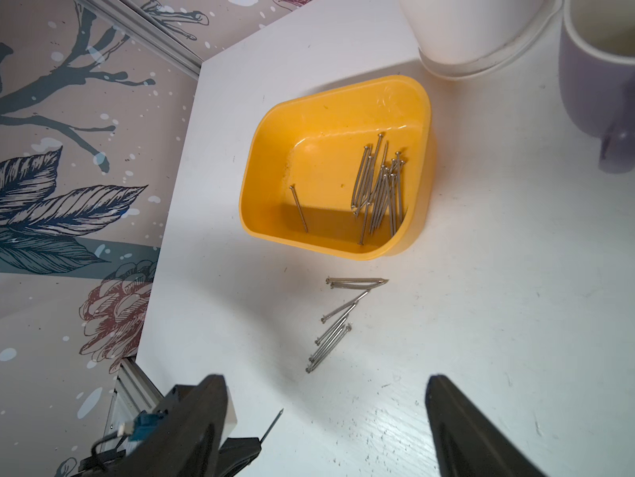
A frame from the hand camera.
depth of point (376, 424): 27.1 centimetres
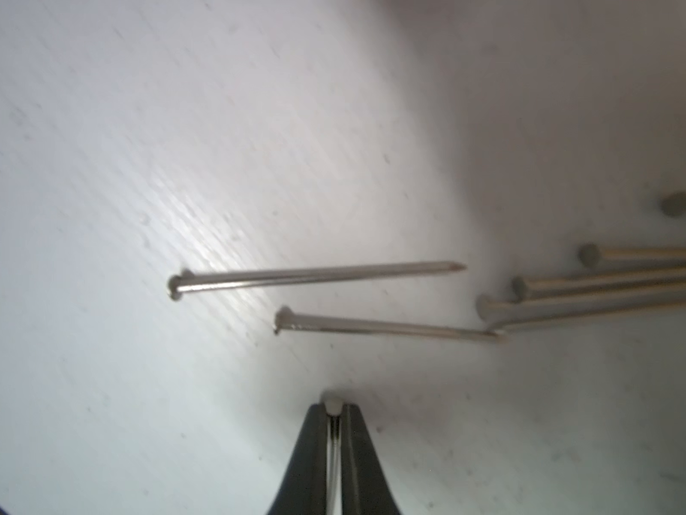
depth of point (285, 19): 7.2 centimetres
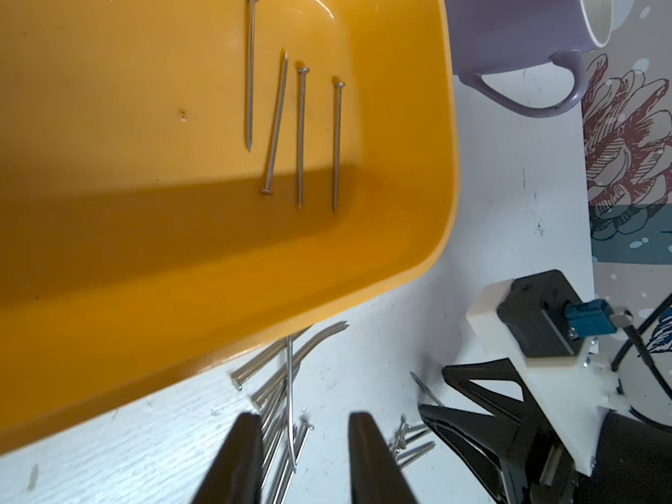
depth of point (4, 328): 12.1 centimetres
